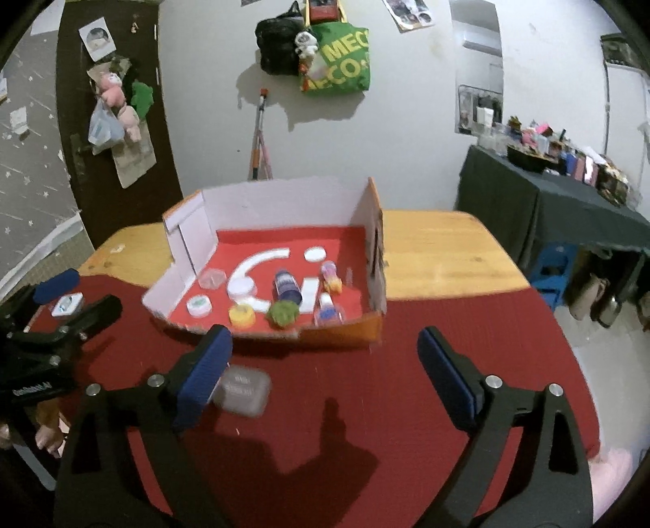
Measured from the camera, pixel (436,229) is 17.3 inches away.
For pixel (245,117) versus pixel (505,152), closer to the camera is pixel (505,152).
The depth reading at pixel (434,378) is 3.4 inches.
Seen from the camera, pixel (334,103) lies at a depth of 44.0 inches.
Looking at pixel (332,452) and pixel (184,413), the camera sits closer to pixel (184,413).
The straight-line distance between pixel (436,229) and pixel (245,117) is 49.7 inches.
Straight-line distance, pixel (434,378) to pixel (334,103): 52.6 inches.
